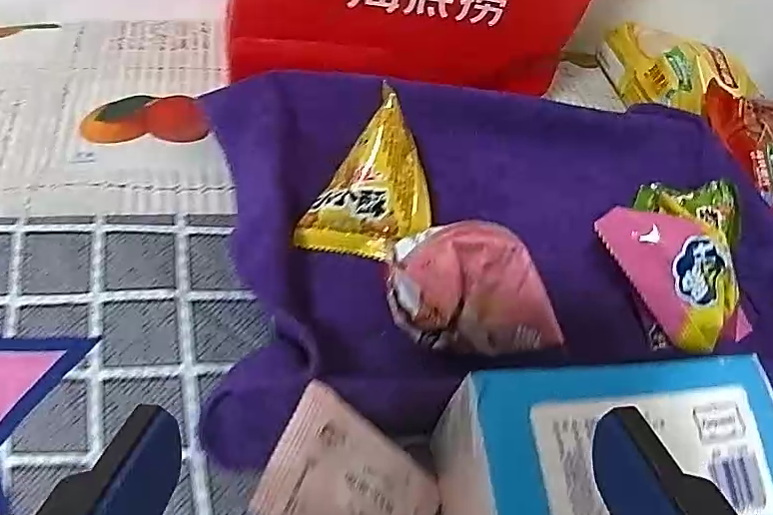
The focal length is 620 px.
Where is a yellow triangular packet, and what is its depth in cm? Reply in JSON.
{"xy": [368, 196], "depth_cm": 29.5}
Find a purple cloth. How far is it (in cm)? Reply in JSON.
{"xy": [497, 147], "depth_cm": 38.5}
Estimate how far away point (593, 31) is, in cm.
52.7
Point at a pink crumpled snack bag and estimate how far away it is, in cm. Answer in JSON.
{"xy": [478, 290], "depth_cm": 26.3}
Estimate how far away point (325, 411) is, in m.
0.218
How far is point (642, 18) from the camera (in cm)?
53.0
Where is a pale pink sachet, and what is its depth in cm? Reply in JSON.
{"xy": [343, 479], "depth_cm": 20.7}
